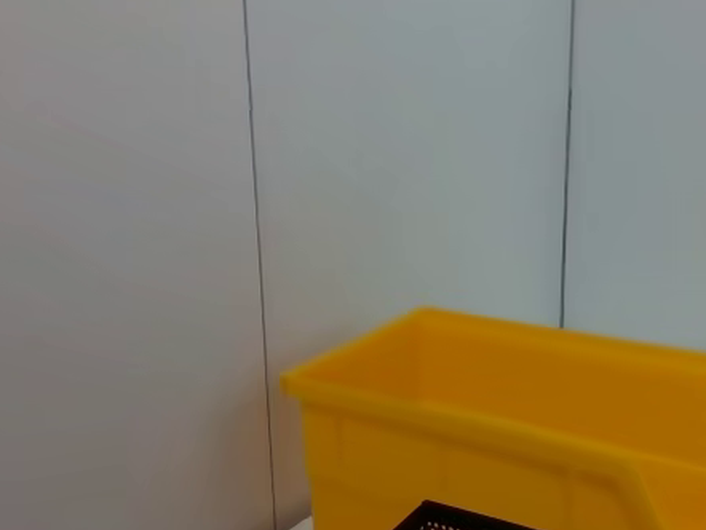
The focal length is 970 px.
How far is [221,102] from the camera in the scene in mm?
497

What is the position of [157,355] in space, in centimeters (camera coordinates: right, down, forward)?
(-9.8, 4.5, 48.1)

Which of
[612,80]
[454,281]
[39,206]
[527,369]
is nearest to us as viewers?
[39,206]

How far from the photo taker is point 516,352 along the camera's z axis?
1.829ft

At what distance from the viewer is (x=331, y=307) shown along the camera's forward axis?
598 mm

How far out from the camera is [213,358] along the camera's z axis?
51.6cm

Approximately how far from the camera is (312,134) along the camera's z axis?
56.2 cm

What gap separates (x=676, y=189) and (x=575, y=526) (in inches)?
18.16

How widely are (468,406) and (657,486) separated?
11.5 centimetres

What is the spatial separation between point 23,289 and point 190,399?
0.12 meters

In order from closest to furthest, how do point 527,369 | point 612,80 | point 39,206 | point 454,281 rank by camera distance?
point 39,206 < point 527,369 < point 454,281 < point 612,80

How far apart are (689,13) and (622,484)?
501mm

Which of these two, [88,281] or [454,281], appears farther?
[454,281]

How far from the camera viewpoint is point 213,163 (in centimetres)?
49.8

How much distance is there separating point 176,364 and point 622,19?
50.4 cm

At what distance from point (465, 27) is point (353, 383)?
11.37 inches

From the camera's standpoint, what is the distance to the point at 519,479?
42.9 cm

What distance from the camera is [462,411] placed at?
0.58 metres

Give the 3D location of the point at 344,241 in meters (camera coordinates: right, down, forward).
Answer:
(-0.005, -0.014, 0.600)

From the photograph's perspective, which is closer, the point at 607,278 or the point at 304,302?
the point at 304,302

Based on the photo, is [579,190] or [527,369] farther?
[579,190]

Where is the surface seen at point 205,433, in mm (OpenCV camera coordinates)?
(-79, 91, 517)

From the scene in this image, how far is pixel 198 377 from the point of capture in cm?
50.8
